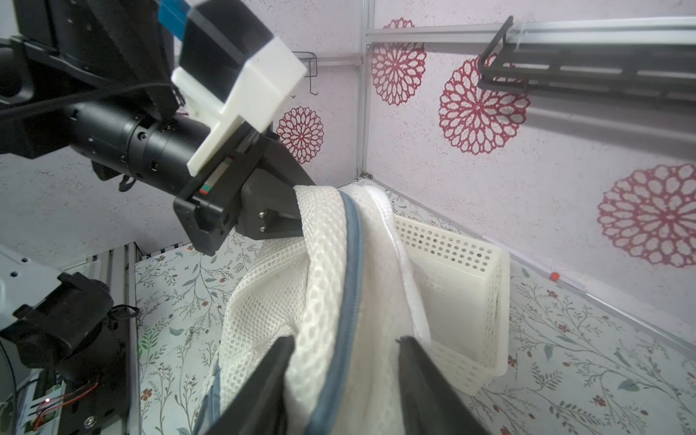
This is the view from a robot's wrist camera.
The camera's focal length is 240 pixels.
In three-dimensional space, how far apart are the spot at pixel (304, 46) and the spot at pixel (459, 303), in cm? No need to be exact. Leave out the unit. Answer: 70
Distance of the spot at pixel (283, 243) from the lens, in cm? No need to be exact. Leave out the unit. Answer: 18
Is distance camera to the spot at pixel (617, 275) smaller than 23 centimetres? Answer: No
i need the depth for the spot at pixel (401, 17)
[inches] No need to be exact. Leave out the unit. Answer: 26
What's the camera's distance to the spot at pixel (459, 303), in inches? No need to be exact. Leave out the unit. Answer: 18
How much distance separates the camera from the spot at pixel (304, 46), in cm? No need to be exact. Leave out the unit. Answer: 67
